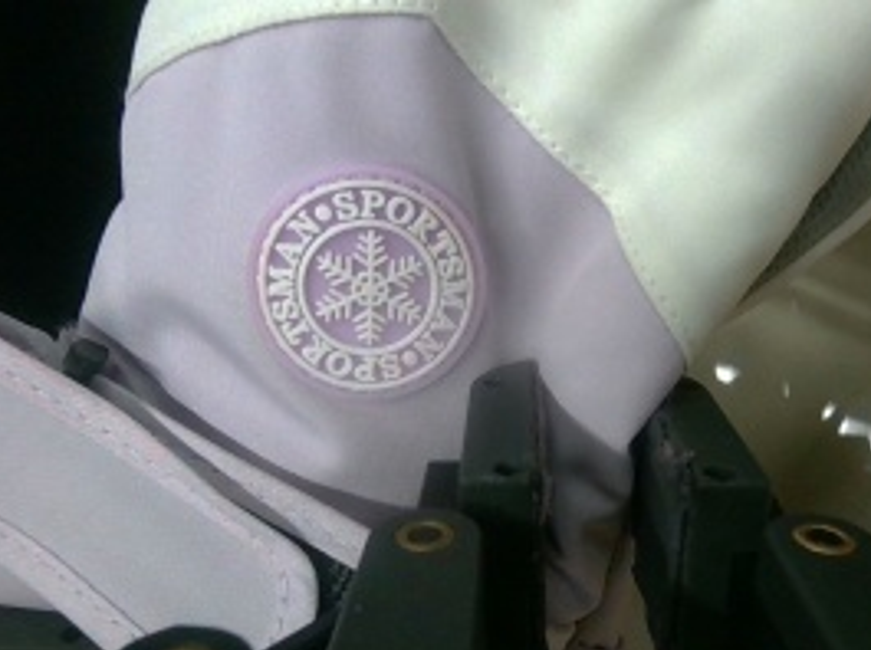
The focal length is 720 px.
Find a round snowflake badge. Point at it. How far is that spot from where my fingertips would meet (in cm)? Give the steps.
Where the fingertips would meet: pixel (568, 434), depth ≈ 11.2 cm
Round snowflake badge: pixel (369, 280), depth ≈ 8.7 cm
Forward = object depth - fingertip depth = 8.7 - 11.2 = -2.5 cm
Right of the fingertips ≈ -2.6 cm
Down from the fingertips ≈ -2.0 cm
Total distance = √(forward² + right² + down²) = √((-2.5)² + (-2.6)² + (-2.0)²) = 4.1 cm
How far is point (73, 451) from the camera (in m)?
0.088
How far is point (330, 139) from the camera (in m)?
0.083
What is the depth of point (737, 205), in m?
0.084
